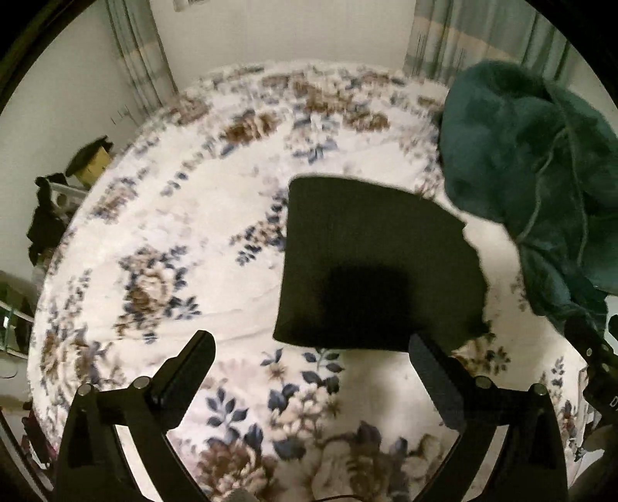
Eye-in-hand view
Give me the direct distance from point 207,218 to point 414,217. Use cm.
Roughly 35.6 centimeters.
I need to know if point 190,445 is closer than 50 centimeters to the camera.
Yes.
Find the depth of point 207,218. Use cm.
That's 40.5 centimeters.
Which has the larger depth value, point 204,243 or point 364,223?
That's point 204,243.
